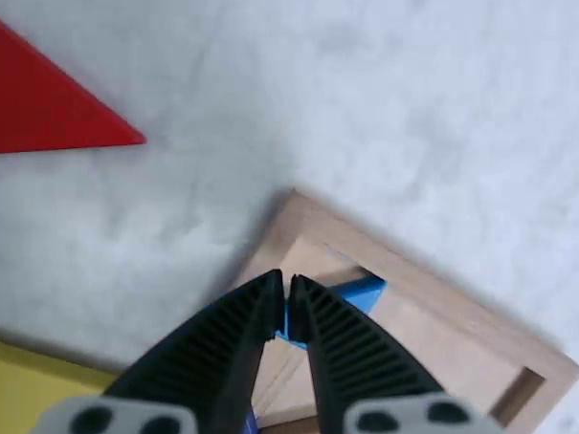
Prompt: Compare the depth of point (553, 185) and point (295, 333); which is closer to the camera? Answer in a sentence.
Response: Point (295, 333) is nearer.

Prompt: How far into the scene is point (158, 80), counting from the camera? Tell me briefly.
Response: Looks like 13.4 cm.

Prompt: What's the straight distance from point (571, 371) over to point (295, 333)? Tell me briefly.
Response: Best guess: 11.2 cm.

